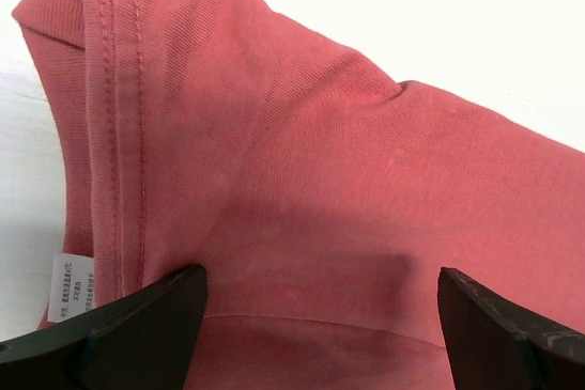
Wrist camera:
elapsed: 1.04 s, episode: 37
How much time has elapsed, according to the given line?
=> The elapsed time is 1.04 s.
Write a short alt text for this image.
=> Close-up of reddish fabric beneath a black two-fingered gripper.
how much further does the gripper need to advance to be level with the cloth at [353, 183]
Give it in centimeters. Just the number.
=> 2.9
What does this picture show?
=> A piece of red fabric with stitched seams lies on a pale surface, with two black gripper fingers at the bottom of the view.
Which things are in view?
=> Red fabric, white label, black gripper fingers, pale surface
